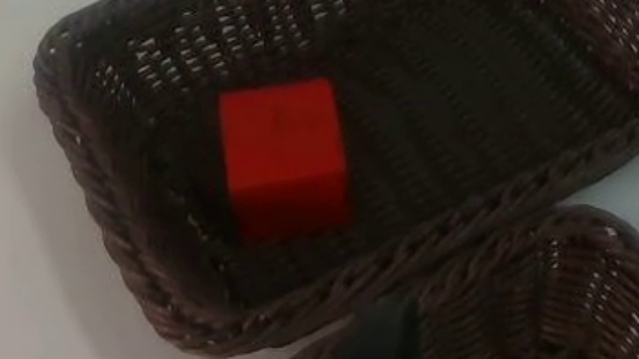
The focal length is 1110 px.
gripper aperture needed for the red cube @ (281, 130)?
[1] 4.9 centimeters [2] 8.2 centimeters
1
What's the distance to the red cube @ (281, 130) from the camera position?
[1] 23.4 centimeters [2] 47.7 centimeters
2
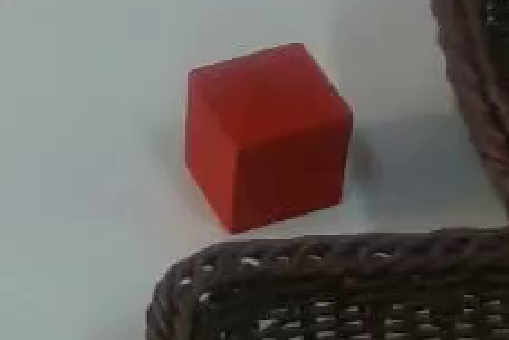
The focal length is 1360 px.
What's the distance to the red cube @ (269, 121) from the camera position?
[1] 52.3 centimeters [2] 23.8 centimeters
1
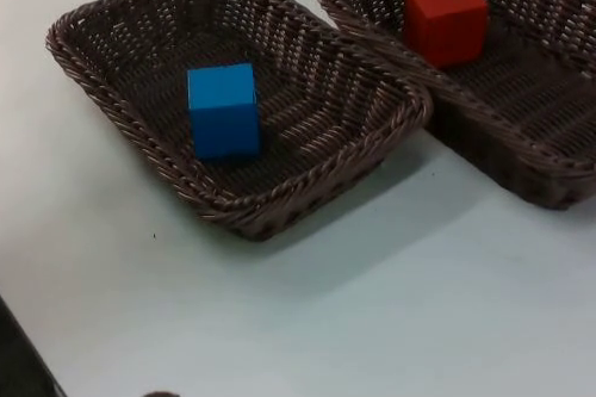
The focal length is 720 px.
What's the distance to the blue cube @ (221, 91) from the camera position?
[1] 27.5 centimeters [2] 53.6 centimeters
2
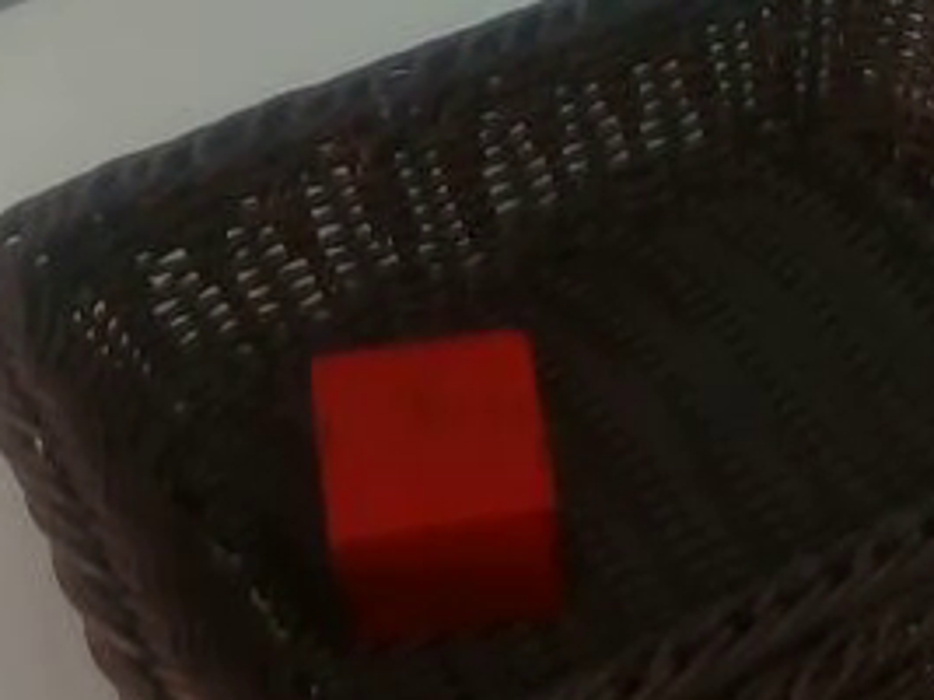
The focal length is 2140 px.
What's the distance to the red cube @ (428, 428) from the camera position?
[1] 33.3 centimeters [2] 16.3 centimeters [3] 47.6 centimeters [4] 23.3 centimeters
3
